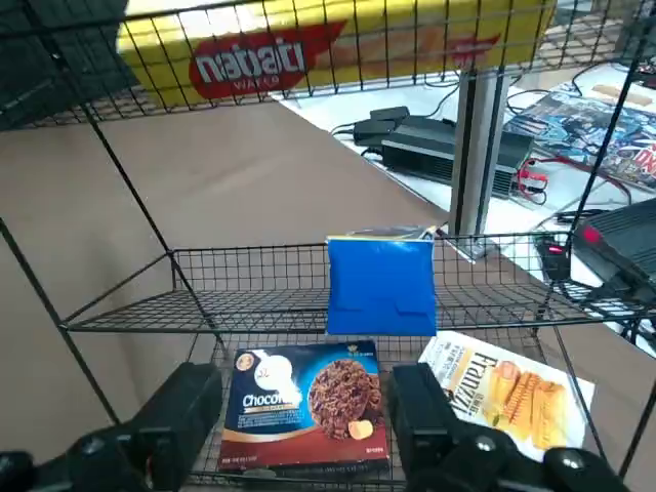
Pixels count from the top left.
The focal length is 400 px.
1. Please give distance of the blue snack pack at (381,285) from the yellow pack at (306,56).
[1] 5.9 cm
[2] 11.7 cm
2
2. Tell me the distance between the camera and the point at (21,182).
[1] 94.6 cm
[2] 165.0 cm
1
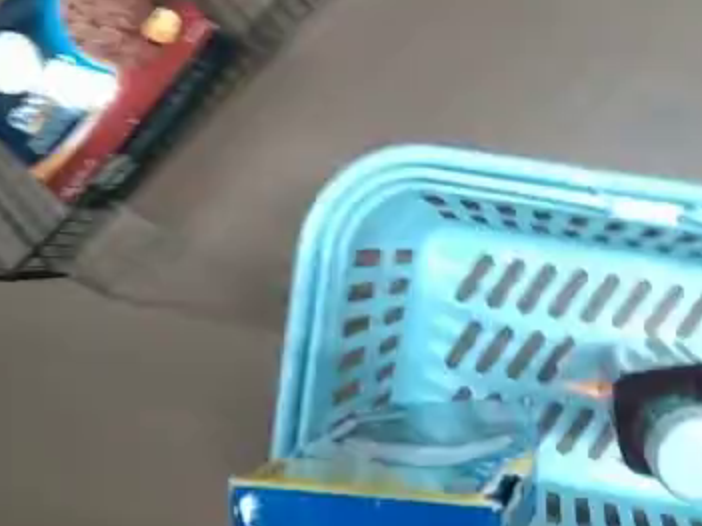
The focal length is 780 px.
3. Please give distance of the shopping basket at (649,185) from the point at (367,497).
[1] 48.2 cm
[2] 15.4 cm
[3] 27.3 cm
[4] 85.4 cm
3
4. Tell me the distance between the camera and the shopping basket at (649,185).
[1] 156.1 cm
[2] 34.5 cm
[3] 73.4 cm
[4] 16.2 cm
2
